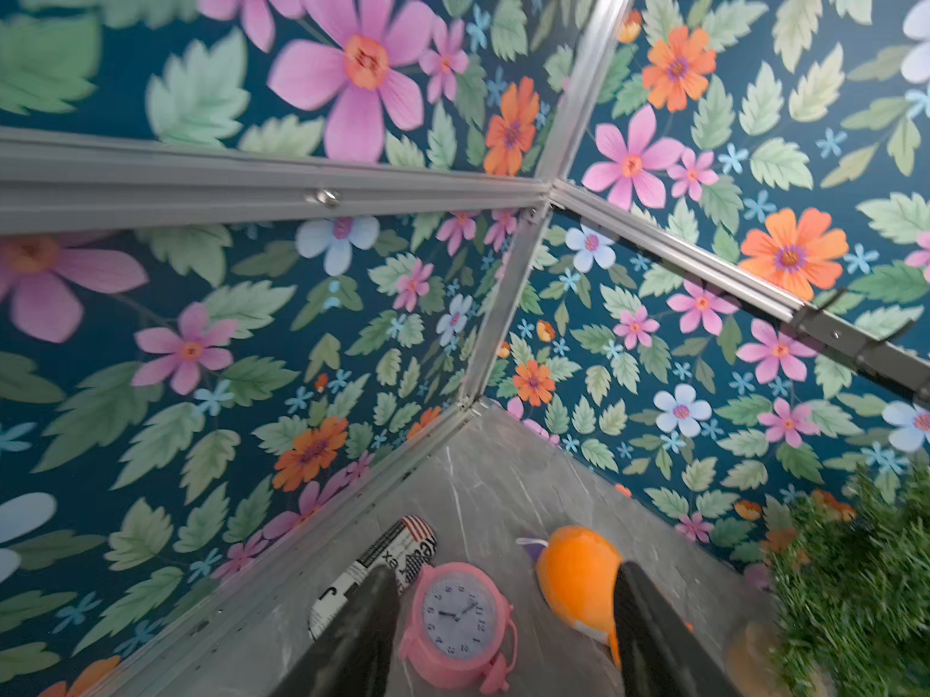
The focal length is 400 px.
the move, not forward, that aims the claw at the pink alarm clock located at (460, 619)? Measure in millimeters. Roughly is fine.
Left 56 mm / down 344 mm
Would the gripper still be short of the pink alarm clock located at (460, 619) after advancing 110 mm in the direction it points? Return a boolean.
True
